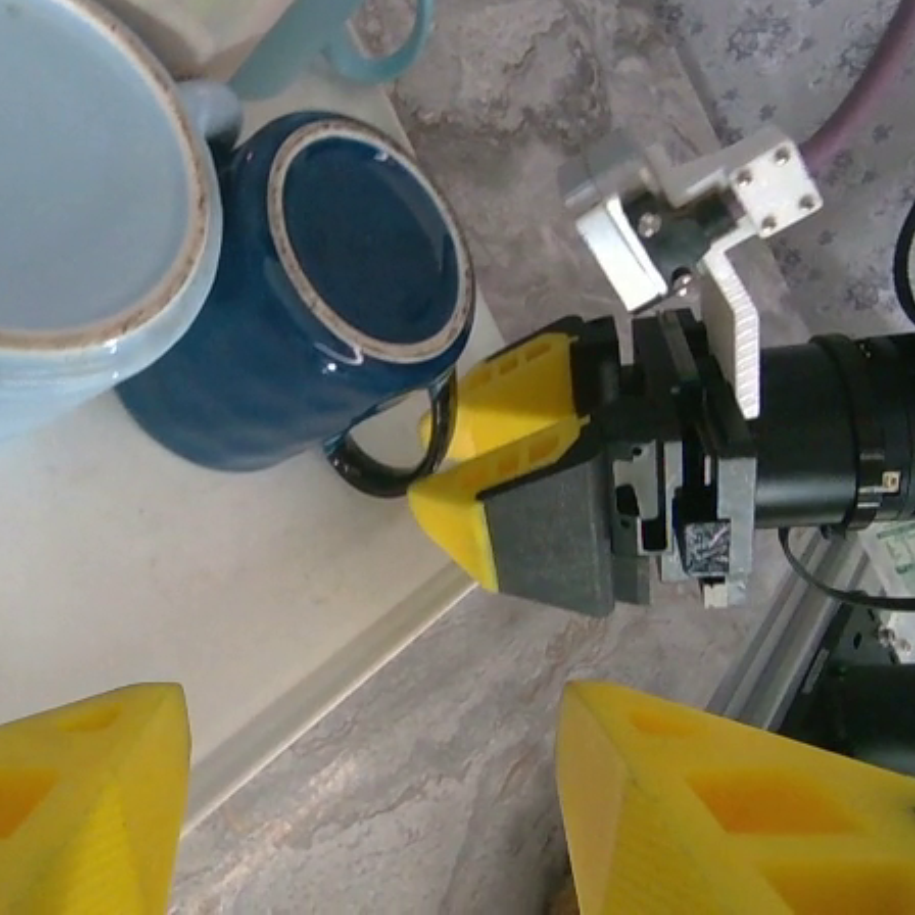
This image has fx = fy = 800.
Operator: In a left-to-right mirrored copy of this picture, which half holds the part of the white tray at [17, 583]: right or left?
Robot: Right.
Operator: Pulling the light blue mug at [313, 27] toward the side edge of the photo it's closest to: right or left?
Robot: Left.
